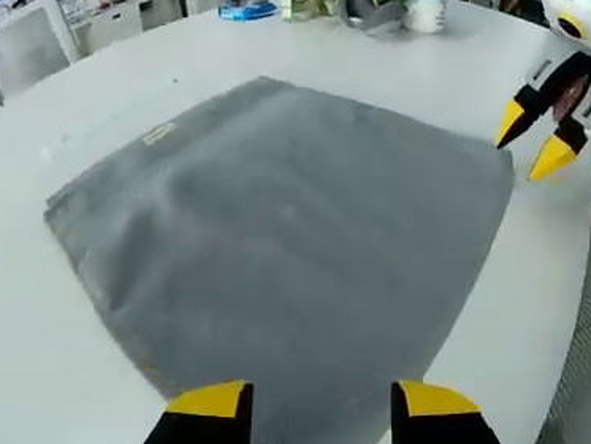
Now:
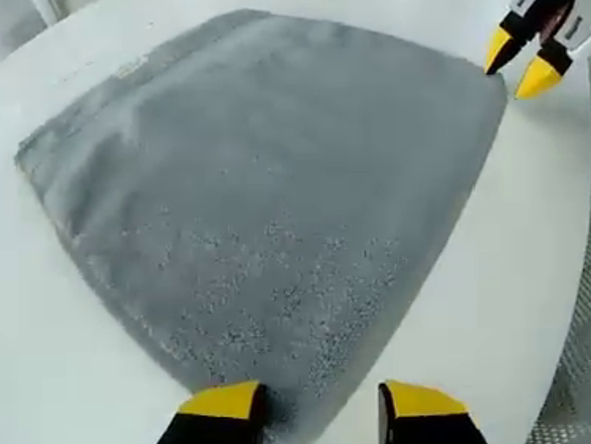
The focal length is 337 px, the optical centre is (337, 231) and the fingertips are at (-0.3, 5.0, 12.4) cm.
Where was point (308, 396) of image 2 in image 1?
out of view
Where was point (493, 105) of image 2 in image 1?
[502, 188]
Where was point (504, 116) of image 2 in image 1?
[511, 199]
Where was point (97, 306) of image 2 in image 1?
[135, 375]
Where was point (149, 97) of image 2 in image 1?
[179, 172]
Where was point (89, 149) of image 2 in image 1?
[123, 223]
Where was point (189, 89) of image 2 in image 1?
[217, 167]
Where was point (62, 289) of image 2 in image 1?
[96, 352]
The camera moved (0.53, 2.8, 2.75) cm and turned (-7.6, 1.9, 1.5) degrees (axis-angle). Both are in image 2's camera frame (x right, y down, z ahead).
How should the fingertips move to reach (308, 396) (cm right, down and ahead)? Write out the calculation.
In image 1: out of view, so can't triangulate
Depth by eye ≈ 12.4 cm
Right of the camera ≈ -1.2 cm
Down from the camera ≈ 6.6 cm
Offset = (right, down, depth) - fingertips = (-1.2, 6.6, 12.4) - (-0.3, 5.0, 12.4) = (-0.9, 1.6, 0.0) cm
Between the fingers? maybe
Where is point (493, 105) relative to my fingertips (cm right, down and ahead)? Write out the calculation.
In image 1: (502, 188)
Lens distortion: too large to triangulate
Depth by eye ≈ 25.1 cm
Right of the camera ≈ 13.4 cm
Down from the camera ≈ -10.8 cm
Offset = (right, down, depth) - fingertips = (13.4, -10.8, 25.1) - (-0.3, 5.0, 12.4) = (13.7, -15.8, 12.7) cm
Between the fingers? no
